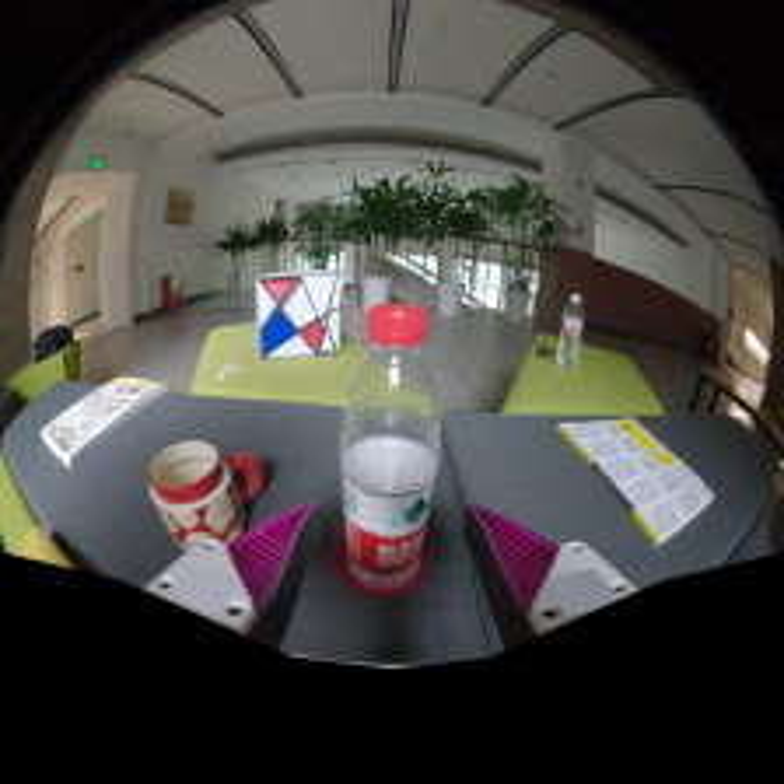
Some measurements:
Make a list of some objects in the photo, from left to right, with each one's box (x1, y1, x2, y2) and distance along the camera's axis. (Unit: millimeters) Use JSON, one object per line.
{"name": "red and white mug", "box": [147, 441, 266, 550], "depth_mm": 214}
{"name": "red fire extinguisher box", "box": [161, 273, 182, 312], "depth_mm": 3717}
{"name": "framed picture", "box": [164, 189, 196, 224], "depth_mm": 3466}
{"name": "lime green stool", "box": [192, 322, 364, 406], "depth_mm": 702}
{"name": "green potted plant", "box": [214, 220, 252, 294], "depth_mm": 4912}
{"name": "green potted plant", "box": [252, 217, 290, 273], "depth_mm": 4983}
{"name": "green potted plant", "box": [290, 200, 343, 270], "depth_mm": 5156}
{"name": "red round coaster", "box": [336, 539, 430, 598], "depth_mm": 235}
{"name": "clear plastic water bottle", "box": [340, 304, 441, 595], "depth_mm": 164}
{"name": "green potted plant", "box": [346, 178, 413, 308], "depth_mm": 2964}
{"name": "green potted plant", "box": [413, 161, 480, 318], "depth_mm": 3108}
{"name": "green potted plant", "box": [486, 175, 567, 322], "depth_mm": 3069}
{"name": "lime green stool", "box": [500, 336, 665, 416], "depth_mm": 771}
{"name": "clear plastic water bottle", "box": [556, 294, 584, 371], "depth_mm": 795}

